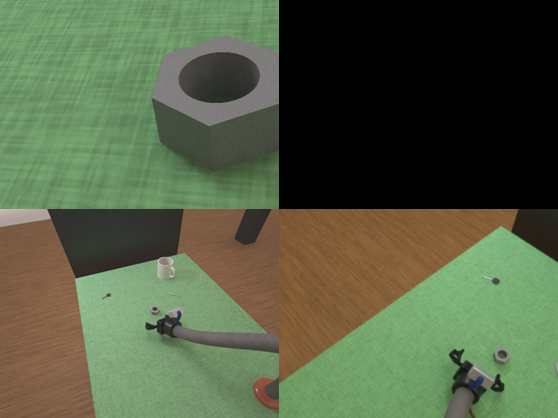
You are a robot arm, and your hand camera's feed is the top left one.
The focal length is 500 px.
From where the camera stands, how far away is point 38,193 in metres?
0.163

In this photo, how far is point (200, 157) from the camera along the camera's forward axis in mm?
159

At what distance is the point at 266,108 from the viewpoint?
0.484 feet

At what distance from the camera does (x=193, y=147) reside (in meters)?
0.158

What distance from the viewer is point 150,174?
0.162 metres

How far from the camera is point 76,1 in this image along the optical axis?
253 millimetres

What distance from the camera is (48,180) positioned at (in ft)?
0.547
